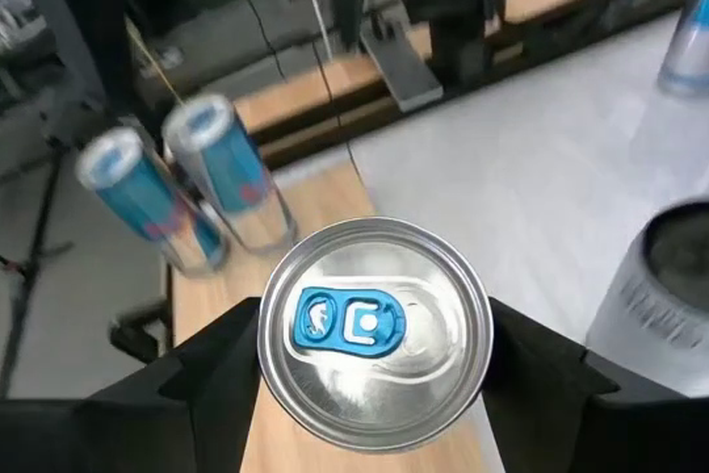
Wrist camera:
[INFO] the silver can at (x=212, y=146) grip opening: 4.6 cm
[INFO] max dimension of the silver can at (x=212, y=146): 12.9 cm
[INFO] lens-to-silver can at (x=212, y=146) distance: 27.2 cm
